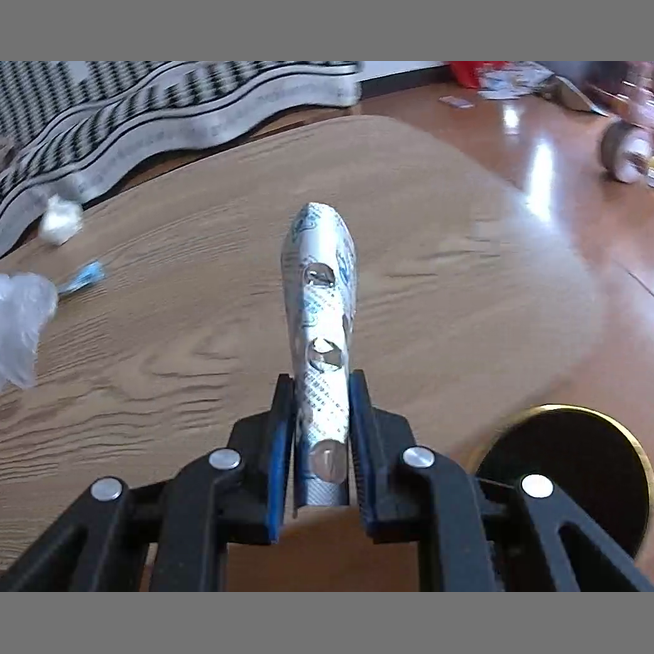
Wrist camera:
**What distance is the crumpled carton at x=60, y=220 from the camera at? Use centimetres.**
44.8 cm.

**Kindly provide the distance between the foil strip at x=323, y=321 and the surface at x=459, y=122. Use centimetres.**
172.8 cm.

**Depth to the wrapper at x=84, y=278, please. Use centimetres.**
37.4 cm.

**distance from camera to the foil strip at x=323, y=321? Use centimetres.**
11.1 cm.

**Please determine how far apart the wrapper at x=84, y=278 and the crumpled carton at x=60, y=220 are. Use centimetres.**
16.6 cm.

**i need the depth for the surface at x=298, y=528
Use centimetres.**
21.5 cm.

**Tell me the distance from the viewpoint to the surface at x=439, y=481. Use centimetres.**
7.1 cm.

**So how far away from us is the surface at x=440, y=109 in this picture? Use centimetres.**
159.0 cm.

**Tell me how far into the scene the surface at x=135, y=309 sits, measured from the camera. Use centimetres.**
34.6 cm.

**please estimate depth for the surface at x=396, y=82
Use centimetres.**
178.4 cm.

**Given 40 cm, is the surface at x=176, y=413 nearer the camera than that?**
Yes.

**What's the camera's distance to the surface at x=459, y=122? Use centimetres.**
146.5 cm.

